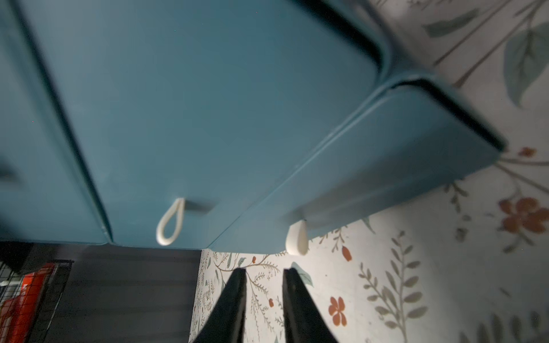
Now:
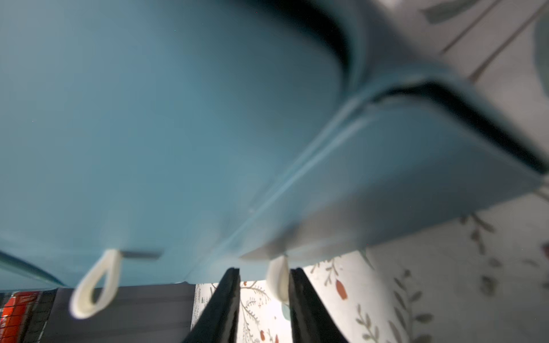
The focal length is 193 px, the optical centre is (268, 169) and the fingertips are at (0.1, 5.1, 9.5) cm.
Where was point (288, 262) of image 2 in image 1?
[306, 226]
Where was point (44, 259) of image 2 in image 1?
[120, 205]
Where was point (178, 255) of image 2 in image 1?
[226, 209]
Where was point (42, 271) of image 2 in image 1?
[107, 221]
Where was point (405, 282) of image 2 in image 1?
[400, 240]
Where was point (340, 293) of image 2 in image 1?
[345, 256]
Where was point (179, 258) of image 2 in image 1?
[225, 212]
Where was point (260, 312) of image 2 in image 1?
[269, 284]
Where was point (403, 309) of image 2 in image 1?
[398, 260]
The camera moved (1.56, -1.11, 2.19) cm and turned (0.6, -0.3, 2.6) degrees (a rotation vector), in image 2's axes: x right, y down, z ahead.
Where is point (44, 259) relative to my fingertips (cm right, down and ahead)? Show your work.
Match in image 1: (120, 205)
Lens distortion: small
With the camera's turn undone = (120, 205) rotated by (-0.6, 0.3, -2.6) degrees = (123, 214)
Parallax in x = 123 - 44 = 79 px
Pixels from centre = 123 - 268 = -145 px
Depth = (focal length * move right - pixels from centre * move ahead) / parallax = (193 * 1.56 - (-145) * 2.19) / 79 = (301.08 - (-317.55)) / 79 = 618.63 / 79 = 7.8 cm
Right of the camera: about -9.1 cm
Down from the camera: about 3.5 cm
Offset = (right, down, depth) - fingertips = (-9.1, 3.5, 7.8) - (0.1, 5.1, 9.5) = (-9.2, -1.6, -1.7) cm
If I closed now, would that point be between the fingertips? no
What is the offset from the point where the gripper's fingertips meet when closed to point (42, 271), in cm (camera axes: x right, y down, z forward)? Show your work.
Match in image 1: (107, 221)
Lens distortion: small
With the camera's turn undone = (107, 221) rotated by (-0.6, 0.3, -2.6) degrees = (111, 230)
Parallax in x = 111 - 42 = 69 px
Pixels from centre = 111 - 268 = -157 px
Depth = (focal length * move right - pixels from centre * move ahead) / parallax = (193 * 1.56 - (-157) * 2.19) / 69 = (301.08 - (-343.83)) / 69 = 644.91 / 69 = 9.3 cm
Right of the camera: about -10.9 cm
Down from the camera: about 4.7 cm
Offset = (right, down, depth) - fingertips = (-10.9, 4.7, 9.3) - (0.1, 5.1, 9.5) = (-11.0, -0.4, -0.2) cm
If I closed now, would that point be between the fingertips? no
